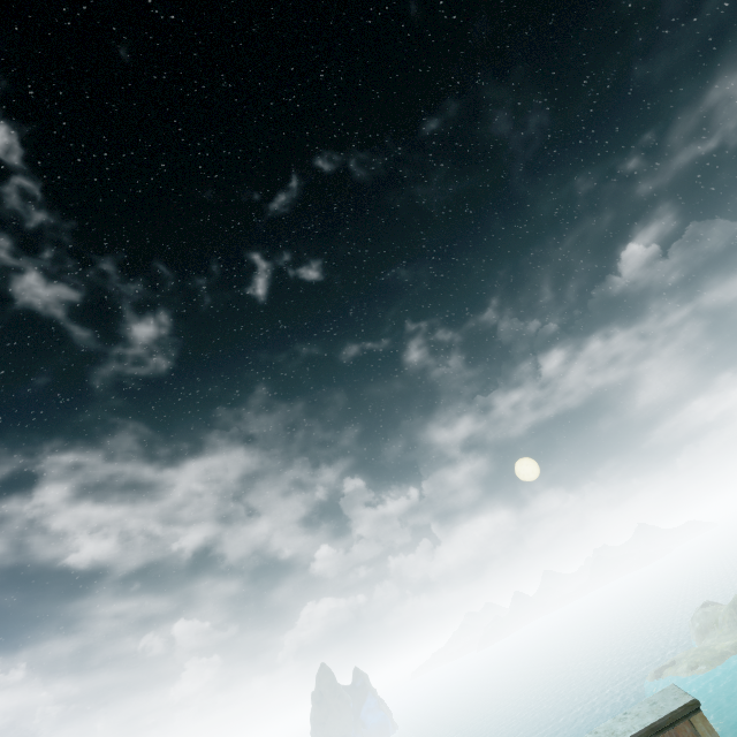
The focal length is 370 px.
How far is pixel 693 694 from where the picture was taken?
60688 mm

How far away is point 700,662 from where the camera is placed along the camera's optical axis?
218 feet

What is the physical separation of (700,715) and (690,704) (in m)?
0.19

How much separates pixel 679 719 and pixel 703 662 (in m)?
95.0

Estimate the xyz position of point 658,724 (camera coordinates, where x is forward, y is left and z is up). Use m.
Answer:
(5.35, -4.21, -5.18)

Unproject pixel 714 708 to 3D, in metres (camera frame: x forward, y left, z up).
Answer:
(57.16, -53.67, -52.78)

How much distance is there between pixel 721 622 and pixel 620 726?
10998 centimetres

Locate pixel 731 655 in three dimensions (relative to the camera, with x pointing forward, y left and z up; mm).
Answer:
(64938, -64024, -50631)

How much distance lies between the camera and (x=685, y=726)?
17.6 ft

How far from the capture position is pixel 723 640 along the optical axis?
71688 millimetres

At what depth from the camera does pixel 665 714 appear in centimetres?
544

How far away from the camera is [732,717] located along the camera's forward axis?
5300 centimetres

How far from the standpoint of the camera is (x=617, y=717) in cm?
583

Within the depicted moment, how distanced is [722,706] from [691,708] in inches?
3362

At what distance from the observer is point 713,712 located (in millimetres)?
56750

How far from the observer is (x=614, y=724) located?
571cm
